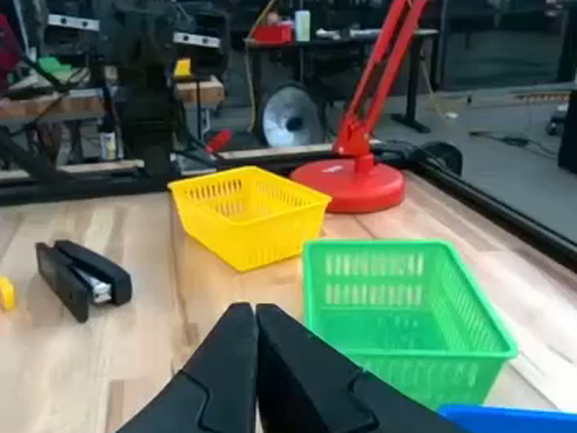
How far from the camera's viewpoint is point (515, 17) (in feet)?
16.325

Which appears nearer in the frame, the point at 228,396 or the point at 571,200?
the point at 228,396

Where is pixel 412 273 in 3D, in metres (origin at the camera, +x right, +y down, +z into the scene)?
(0.095, 0.045, 0.433)

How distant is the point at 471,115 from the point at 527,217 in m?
4.615

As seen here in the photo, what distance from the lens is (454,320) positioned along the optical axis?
15.31 inches

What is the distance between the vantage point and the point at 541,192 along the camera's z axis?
324.5 centimetres

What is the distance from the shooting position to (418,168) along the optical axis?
0.789 meters

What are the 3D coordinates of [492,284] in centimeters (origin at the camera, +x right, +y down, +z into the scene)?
(17.4, 6.0, 48.7)

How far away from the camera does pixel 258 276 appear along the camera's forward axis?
1.637ft

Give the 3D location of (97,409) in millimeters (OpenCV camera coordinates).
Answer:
(-123, 125, 326)

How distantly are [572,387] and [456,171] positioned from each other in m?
0.477

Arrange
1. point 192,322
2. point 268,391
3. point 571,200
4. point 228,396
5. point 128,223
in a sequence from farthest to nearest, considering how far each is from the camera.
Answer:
point 571,200 > point 128,223 > point 192,322 > point 268,391 > point 228,396

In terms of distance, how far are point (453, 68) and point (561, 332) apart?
16.755ft

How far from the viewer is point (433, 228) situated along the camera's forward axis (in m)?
0.606

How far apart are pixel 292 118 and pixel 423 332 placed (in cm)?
332.5

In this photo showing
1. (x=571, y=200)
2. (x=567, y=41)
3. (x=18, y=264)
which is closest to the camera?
(x=18, y=264)

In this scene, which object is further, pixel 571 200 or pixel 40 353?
pixel 571 200

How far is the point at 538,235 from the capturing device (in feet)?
1.837

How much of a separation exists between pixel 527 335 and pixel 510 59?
521.4 centimetres

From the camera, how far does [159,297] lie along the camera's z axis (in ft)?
1.512

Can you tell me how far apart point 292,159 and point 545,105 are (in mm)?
4883

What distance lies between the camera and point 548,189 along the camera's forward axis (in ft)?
10.834

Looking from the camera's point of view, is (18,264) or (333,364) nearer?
(333,364)
